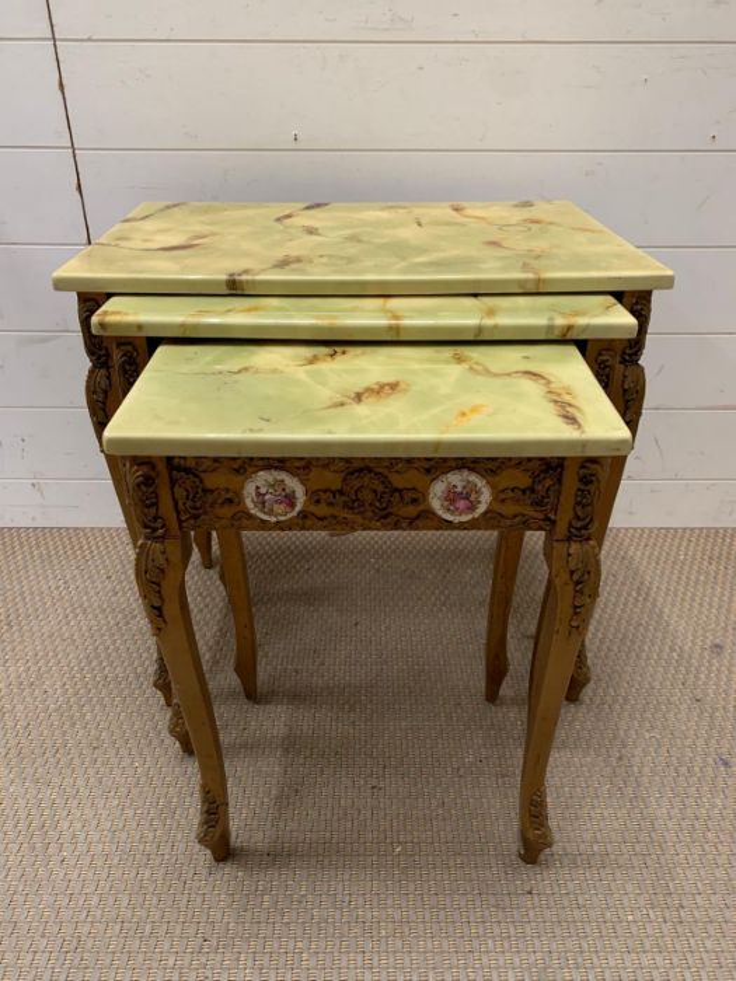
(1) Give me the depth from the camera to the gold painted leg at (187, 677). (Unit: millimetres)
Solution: 927 millimetres
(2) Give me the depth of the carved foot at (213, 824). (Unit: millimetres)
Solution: 1006 millimetres
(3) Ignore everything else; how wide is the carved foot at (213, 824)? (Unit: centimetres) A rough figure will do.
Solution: 3 centimetres
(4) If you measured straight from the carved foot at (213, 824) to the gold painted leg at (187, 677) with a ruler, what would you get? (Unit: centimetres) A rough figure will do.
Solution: 17 centimetres
